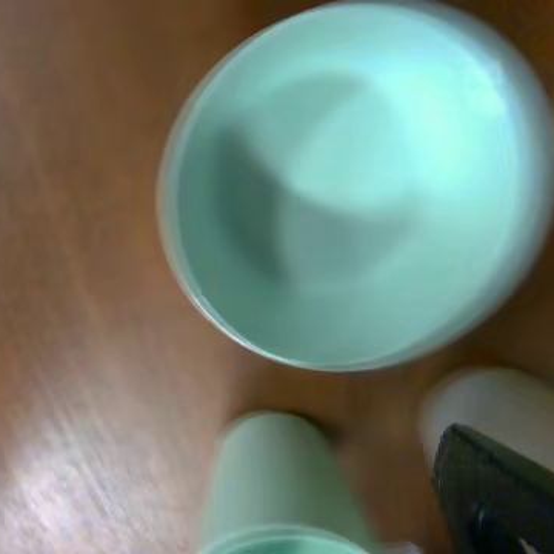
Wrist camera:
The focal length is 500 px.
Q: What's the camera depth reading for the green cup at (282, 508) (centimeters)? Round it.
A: 17 centimetres
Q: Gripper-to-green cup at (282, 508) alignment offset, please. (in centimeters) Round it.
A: Right 3 centimetres; down 8 centimetres
